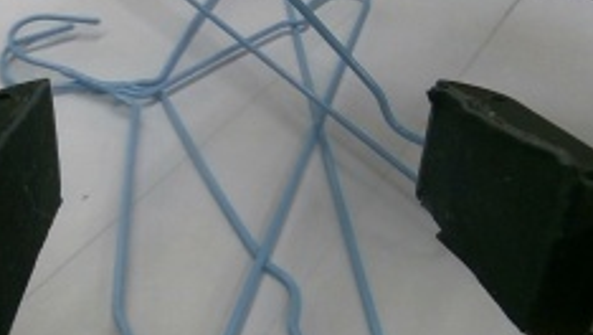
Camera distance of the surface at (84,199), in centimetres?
26.9 cm.

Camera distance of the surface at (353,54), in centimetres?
39.8 cm.

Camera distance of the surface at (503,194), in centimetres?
9.5 cm.

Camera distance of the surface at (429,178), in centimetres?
11.6 cm.

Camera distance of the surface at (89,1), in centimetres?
37.8 cm.

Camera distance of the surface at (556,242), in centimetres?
8.5 cm.

